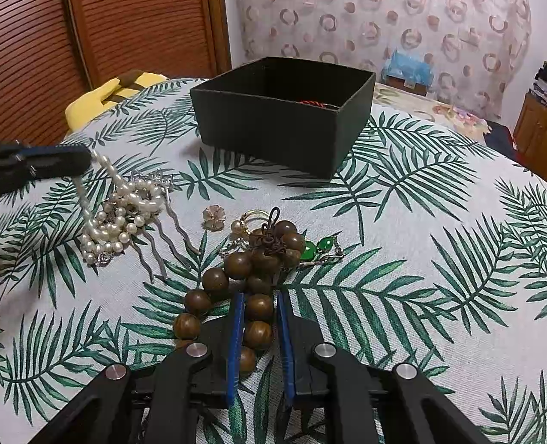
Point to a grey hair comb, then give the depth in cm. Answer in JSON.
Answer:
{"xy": [159, 254], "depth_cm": 15.1}

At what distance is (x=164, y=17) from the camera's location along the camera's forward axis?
0.803 meters

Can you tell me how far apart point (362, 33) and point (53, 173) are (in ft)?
6.929

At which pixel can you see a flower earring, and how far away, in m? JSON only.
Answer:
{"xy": [215, 216], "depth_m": 0.165}

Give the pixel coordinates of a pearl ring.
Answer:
[245,222]

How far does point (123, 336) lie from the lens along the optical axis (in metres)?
0.115

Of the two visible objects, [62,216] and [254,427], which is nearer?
[254,427]

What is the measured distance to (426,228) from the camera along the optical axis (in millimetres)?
158

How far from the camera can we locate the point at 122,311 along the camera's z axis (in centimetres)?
12.5

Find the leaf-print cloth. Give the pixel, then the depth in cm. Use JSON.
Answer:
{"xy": [434, 246], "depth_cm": 14.7}

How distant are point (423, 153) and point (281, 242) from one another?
0.606 feet

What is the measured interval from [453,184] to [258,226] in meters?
0.172

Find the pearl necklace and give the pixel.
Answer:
(125, 212)

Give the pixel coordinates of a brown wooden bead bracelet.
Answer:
[238,265]

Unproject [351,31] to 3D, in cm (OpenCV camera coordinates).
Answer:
(59.5, -142.9, 152.8)

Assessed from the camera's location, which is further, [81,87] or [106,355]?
[81,87]

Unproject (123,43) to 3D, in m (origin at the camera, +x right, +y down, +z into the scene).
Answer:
(-0.546, -0.685, 0.701)

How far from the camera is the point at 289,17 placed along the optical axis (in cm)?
162.2

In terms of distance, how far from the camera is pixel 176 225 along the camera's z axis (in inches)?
6.54

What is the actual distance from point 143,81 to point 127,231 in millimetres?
690

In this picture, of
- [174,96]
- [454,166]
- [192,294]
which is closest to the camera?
[192,294]

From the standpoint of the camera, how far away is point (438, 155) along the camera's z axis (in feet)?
0.718

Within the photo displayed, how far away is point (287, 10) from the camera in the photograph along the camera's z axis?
157.7cm
